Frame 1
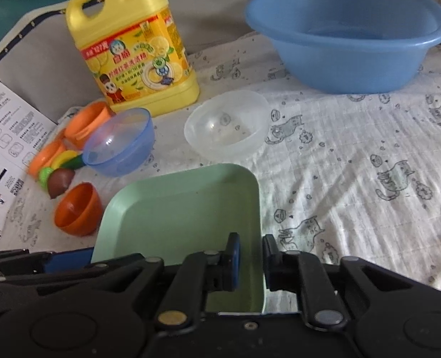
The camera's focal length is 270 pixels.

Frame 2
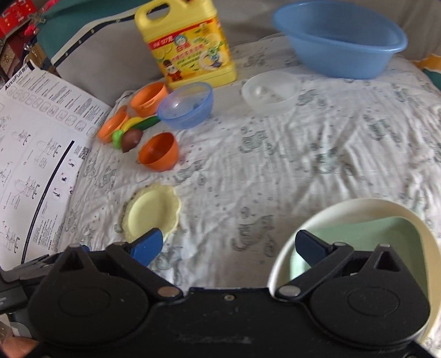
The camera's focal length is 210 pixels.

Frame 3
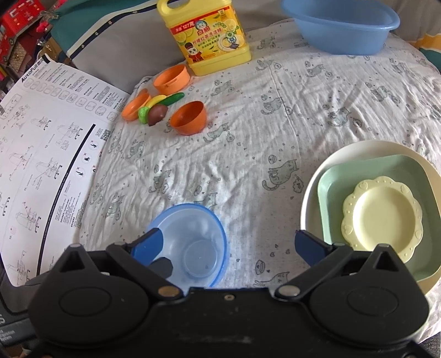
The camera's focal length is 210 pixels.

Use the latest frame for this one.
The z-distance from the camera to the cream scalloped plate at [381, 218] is 162 millimeters.
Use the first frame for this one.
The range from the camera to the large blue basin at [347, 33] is 359 millimeters.
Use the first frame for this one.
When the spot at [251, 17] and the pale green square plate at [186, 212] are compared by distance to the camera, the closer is the pale green square plate at [186, 212].
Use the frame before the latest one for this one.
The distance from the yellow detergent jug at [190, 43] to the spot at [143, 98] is 194 millimeters.
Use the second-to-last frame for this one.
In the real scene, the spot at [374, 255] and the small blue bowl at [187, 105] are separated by 369 millimeters, point to point.
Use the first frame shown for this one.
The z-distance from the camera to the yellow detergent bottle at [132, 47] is 307 millimeters.
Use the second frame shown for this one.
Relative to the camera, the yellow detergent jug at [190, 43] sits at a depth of 315 millimeters.
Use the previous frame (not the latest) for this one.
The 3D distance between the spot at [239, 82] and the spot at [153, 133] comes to 196 millimeters.
